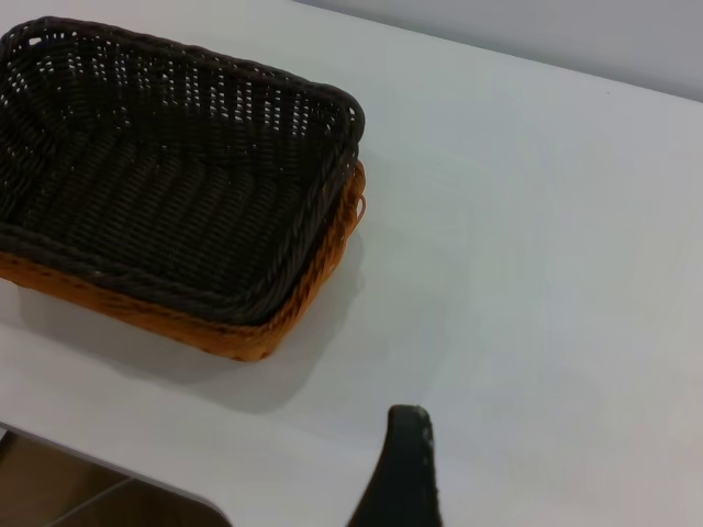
| depth at pixel 566,506 (cm) | 46.1 |
| pixel 52,405 depth value (cm) | 49.2 |
| pixel 640,132 vs pixel 227,205 closest | pixel 227,205 |
| lens-to-pixel 521,289 distance (cm) | 56.0 |
